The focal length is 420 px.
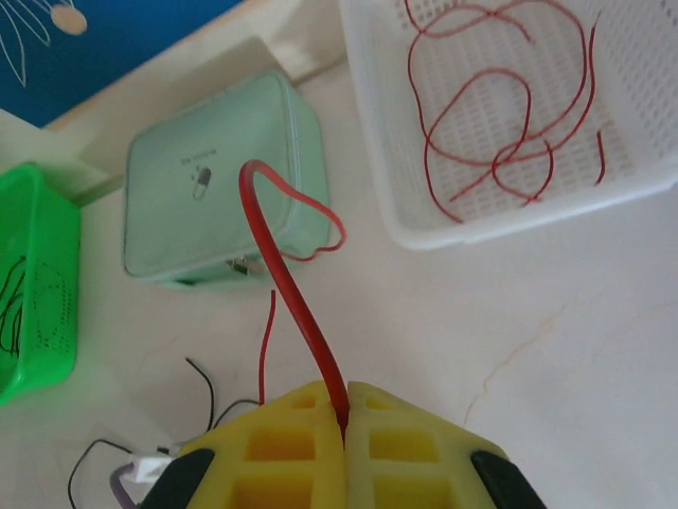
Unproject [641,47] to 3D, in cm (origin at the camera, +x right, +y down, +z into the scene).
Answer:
(26.3, -17.9, 35.6)

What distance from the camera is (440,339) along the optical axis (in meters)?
0.41

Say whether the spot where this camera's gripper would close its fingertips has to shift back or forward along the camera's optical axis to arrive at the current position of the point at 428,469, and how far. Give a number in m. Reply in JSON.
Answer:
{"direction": "back", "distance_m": 0.034}

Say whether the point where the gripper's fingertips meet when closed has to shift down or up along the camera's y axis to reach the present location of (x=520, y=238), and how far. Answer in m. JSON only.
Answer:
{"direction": "up", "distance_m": 0.050}

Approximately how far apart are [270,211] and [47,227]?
1.377 feet

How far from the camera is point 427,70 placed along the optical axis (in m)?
0.50

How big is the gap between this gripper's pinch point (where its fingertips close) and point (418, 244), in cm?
25.8

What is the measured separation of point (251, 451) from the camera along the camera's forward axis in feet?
0.23

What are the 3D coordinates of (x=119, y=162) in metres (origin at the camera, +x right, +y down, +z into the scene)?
(-0.370, -0.156, 0.703)

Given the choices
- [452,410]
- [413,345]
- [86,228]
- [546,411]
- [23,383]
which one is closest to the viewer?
[546,411]

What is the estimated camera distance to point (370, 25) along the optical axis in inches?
18.29

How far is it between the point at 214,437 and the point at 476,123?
1.494 ft

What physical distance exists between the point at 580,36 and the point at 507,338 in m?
0.32

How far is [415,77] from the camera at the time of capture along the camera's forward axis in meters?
0.50

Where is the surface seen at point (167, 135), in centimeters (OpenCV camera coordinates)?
(-21.7, -15.3, 53.3)

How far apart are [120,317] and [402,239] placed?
0.47m

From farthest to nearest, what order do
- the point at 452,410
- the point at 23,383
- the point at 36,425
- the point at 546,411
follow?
1. the point at 36,425
2. the point at 23,383
3. the point at 452,410
4. the point at 546,411

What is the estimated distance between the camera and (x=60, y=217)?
664mm

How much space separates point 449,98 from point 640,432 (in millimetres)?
369

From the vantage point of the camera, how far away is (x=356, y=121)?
529 millimetres

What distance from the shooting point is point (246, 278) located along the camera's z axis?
0.47 m

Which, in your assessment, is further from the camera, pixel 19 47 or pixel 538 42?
pixel 19 47

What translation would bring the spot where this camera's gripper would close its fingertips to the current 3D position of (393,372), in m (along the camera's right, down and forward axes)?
(0.056, 0.087, 0.330)

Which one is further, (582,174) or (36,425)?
(36,425)

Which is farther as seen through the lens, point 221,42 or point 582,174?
point 221,42

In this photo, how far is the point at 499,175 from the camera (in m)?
0.43

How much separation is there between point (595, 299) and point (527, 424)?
126mm
